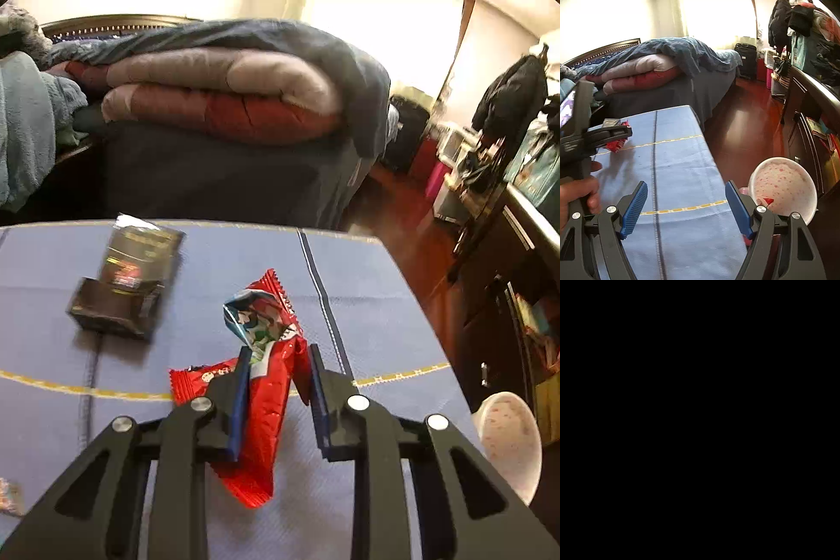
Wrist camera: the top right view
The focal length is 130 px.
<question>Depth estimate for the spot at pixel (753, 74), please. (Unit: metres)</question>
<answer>2.245 metres.</answer>
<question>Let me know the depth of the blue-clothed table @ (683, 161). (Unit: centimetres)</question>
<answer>24.1 centimetres.</answer>
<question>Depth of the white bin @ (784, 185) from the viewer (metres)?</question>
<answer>0.373 metres.</answer>
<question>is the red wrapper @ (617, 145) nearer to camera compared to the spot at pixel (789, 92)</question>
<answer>Yes.</answer>
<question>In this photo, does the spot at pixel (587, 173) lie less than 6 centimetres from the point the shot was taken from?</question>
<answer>No.</answer>
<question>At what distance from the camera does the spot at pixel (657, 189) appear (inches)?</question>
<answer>7.7 inches.</answer>
